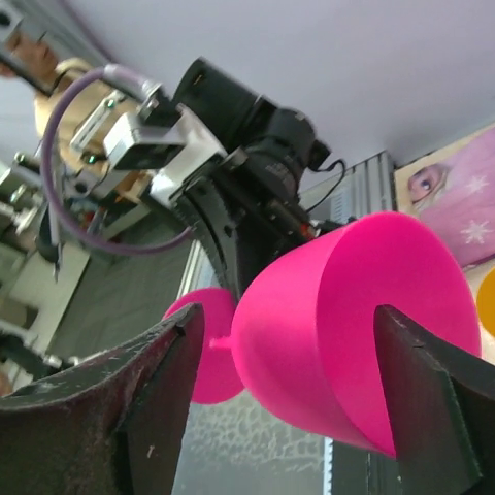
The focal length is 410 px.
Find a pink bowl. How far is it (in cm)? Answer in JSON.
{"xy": [304, 353], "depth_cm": 13.3}
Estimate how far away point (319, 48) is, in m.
0.655
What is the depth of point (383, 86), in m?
0.697
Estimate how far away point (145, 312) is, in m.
2.757
